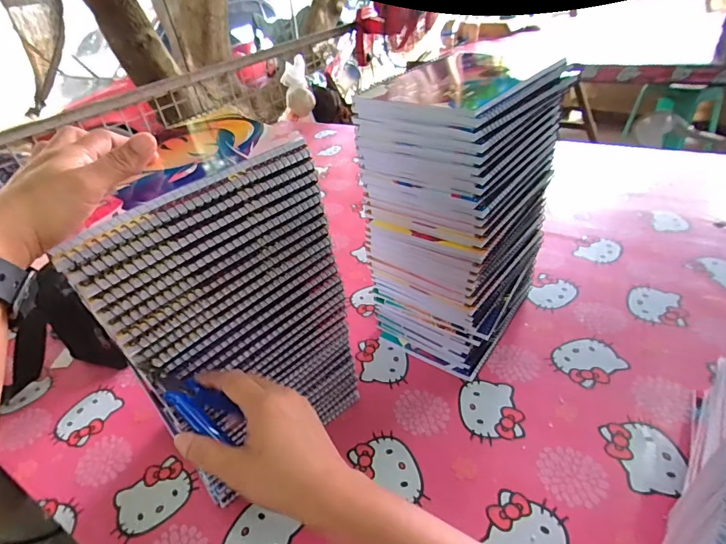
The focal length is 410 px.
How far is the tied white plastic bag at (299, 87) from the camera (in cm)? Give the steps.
Edges: (299, 53), (296, 121)
Real size ≈ 26.1 cm
Size in pixels = sqrt((299 - 296)^2 + (121 - 53)^2) = 68 px
Distance = focal length * real size / size in pixels = 410 * 26.1 / 68 = 157.4 cm
